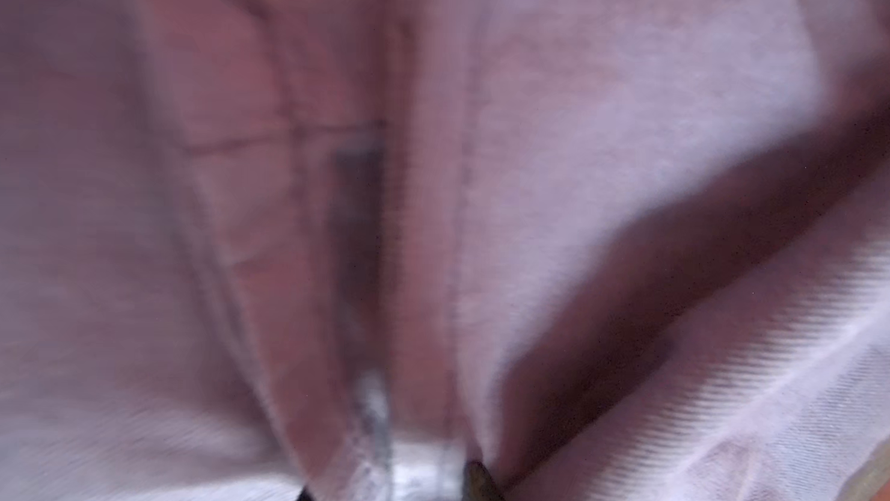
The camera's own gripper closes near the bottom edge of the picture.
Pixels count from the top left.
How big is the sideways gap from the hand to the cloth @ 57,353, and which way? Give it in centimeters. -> left 5.9 centimeters
